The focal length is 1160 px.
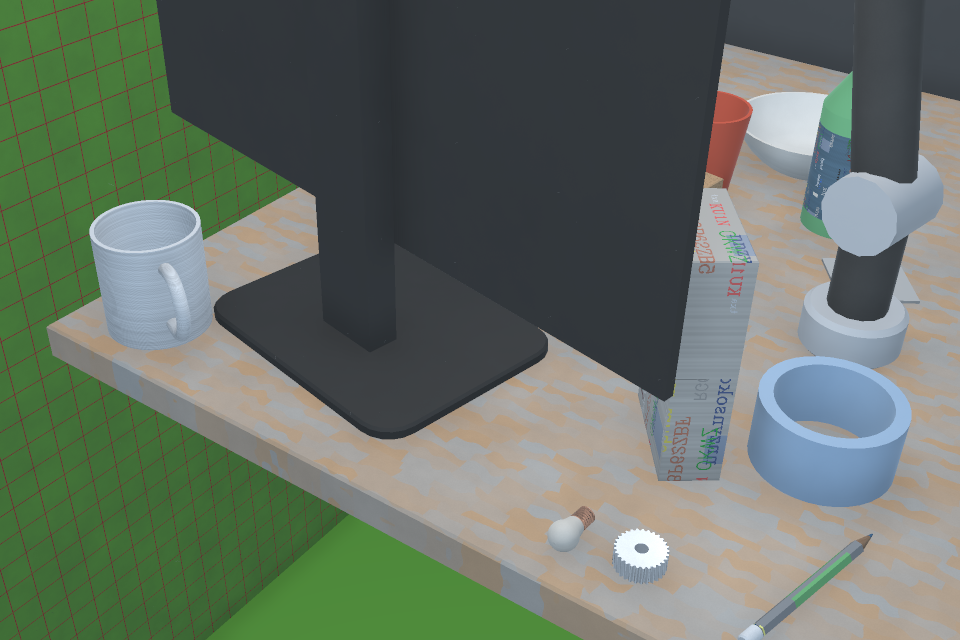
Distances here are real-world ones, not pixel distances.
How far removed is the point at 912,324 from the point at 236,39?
22.00 inches

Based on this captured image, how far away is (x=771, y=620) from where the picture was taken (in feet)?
2.089

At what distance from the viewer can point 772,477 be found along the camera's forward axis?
73.7cm

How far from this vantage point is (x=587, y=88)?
0.614m

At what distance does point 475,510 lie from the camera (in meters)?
0.716

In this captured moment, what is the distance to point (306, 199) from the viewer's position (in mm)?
1043

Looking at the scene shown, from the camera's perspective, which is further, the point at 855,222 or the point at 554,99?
the point at 855,222

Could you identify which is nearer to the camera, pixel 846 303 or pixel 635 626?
pixel 635 626

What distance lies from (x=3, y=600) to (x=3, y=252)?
17.53 inches

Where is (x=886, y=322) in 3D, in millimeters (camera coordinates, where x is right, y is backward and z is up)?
(294, -836, -2)

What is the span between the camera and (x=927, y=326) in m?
0.895

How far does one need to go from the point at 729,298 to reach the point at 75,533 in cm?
105.3

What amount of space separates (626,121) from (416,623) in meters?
1.336

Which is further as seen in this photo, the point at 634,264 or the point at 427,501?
the point at 427,501

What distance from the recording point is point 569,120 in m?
0.633

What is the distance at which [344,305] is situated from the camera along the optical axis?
0.835 metres

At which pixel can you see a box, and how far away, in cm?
(706, 349), 68.3 cm

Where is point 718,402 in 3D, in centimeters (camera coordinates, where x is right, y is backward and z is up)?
(14.6, -70.6, -5.0)

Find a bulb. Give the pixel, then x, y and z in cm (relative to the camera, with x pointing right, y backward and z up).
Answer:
(570, 529), at (5.3, -67.8, -12.3)
